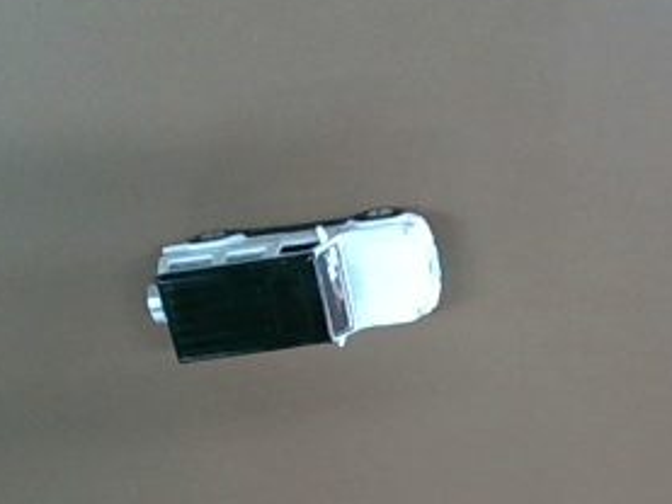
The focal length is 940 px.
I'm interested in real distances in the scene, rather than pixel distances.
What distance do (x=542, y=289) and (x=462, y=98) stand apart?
102 millimetres

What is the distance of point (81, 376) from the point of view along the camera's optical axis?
1.641 ft

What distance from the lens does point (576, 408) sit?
1.572 feet

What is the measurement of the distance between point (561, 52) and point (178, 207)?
195 mm

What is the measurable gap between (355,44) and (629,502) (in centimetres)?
27.9

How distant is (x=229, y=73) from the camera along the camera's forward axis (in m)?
0.453

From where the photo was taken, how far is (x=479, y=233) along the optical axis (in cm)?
46.1

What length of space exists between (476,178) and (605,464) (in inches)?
6.74

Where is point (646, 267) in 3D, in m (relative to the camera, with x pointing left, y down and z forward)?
(-0.155, 0.007, 0.456)

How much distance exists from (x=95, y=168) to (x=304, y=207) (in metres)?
0.097

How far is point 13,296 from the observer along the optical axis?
0.491 meters

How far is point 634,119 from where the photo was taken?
438 millimetres

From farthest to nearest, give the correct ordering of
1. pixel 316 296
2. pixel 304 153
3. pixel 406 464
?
pixel 406 464 → pixel 304 153 → pixel 316 296

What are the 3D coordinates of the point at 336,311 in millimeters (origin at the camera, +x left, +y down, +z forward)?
(-1, 28, 437)

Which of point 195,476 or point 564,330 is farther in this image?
point 195,476

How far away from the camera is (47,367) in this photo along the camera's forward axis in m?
0.500

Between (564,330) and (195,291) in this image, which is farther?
(564,330)

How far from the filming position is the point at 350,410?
1.615ft

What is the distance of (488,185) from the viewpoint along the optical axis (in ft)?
1.489

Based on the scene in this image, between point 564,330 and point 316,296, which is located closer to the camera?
point 316,296

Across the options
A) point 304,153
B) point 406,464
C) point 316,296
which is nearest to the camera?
point 316,296

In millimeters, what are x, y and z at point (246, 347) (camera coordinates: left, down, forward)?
(40, 44, 440)

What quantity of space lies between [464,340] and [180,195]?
15.4cm
